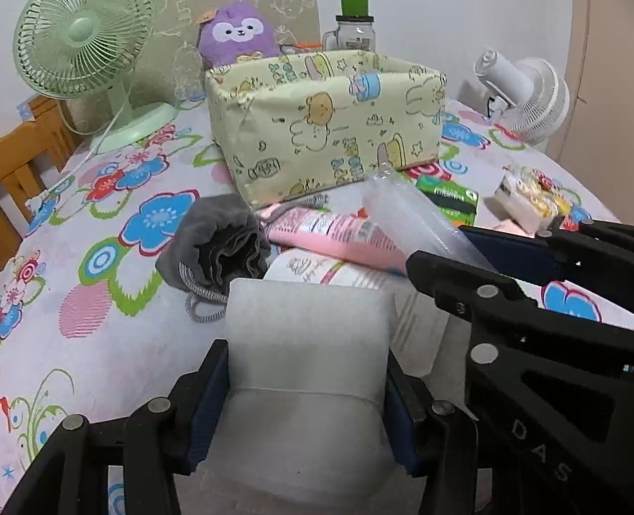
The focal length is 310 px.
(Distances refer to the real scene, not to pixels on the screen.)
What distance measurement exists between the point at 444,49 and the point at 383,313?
2.878 feet

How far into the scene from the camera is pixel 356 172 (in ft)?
0.846

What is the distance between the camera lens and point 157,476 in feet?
0.147

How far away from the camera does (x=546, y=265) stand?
0.098m

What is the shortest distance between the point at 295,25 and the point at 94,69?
1.394ft

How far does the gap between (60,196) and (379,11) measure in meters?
0.749

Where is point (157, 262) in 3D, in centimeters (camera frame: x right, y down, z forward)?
(-10.7, 0.3, 18.7)

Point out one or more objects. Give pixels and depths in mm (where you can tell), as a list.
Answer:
- box [324, 124]: 207 mm
- clear sleeve [414, 224]
- grey pouch [215, 249]: 164 mm
- table [106, 342]: 164 mm
- folded white cloth [308, 358]: 97 mm

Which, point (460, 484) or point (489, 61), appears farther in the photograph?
point (489, 61)

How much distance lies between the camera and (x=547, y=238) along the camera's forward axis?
0.323 feet

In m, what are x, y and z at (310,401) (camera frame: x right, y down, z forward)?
(-0.002, 0.044, 0.087)

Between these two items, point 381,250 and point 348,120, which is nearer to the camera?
point 381,250

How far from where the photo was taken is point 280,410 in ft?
0.282

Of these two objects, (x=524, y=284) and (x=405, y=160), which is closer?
(x=524, y=284)

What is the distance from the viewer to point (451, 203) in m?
0.207

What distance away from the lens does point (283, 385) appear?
0.092 metres

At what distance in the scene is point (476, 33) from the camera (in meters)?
0.632

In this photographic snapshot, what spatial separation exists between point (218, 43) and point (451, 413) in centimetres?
58.3
